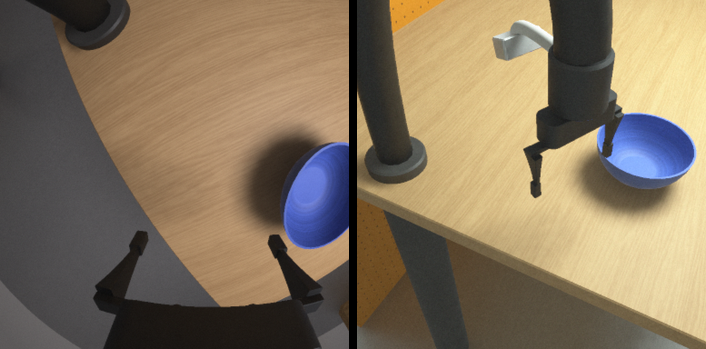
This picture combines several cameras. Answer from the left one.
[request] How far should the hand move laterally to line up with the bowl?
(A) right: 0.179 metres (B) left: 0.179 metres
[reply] (A)
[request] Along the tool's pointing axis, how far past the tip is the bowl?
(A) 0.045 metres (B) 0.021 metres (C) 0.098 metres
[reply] (C)
